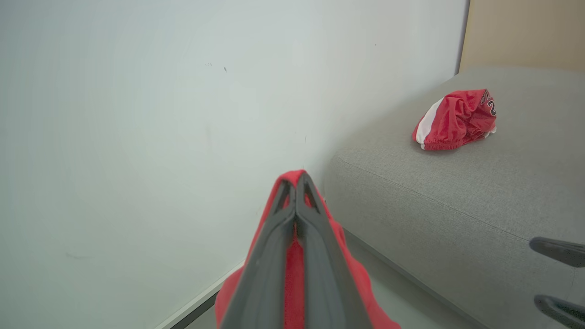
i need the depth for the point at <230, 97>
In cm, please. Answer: 48.5 cm from the camera.
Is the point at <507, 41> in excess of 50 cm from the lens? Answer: yes
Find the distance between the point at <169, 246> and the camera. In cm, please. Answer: About 49.5 cm from the camera.
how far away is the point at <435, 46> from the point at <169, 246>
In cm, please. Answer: It comes to 135.1 cm.
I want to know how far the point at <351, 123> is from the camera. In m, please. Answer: Roughly 0.801 m from the viewpoint.
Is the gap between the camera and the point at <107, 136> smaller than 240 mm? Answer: no
